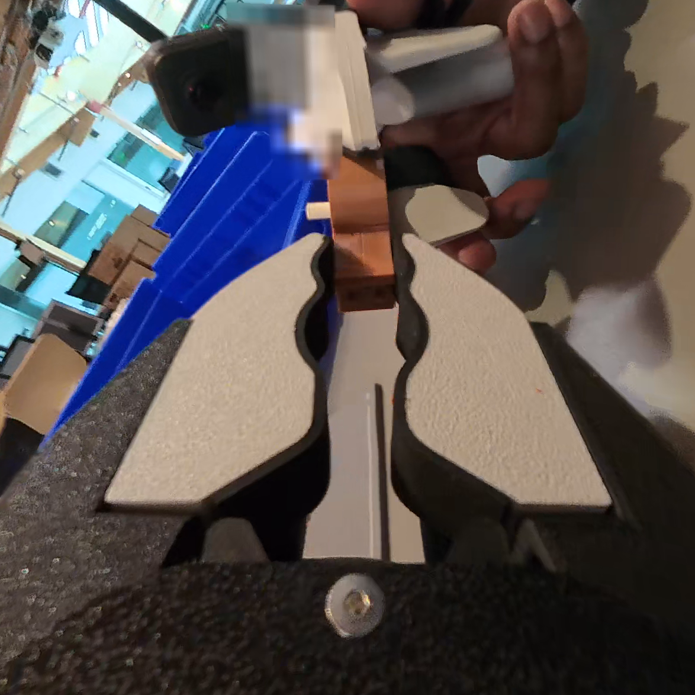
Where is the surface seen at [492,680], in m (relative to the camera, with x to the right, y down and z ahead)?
(0.014, 0.030, 0.049)

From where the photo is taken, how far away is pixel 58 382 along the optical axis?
189.2 centimetres

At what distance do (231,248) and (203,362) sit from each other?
421 mm

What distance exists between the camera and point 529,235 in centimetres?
21.2

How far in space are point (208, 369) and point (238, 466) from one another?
2.1 cm

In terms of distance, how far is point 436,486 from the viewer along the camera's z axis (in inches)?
2.80

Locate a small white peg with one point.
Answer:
(317, 211)

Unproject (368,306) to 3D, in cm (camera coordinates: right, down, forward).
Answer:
(0.6, -1.3, 13.2)

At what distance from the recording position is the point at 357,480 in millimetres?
236

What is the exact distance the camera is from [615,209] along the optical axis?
17.8cm

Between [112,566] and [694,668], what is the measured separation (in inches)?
2.45

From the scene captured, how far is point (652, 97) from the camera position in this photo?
0.607 feet

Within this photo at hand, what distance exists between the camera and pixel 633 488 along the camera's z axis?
67mm

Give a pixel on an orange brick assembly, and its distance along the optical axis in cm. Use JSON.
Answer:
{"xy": [363, 265], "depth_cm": 12.3}

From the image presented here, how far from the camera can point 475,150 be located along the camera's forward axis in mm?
204
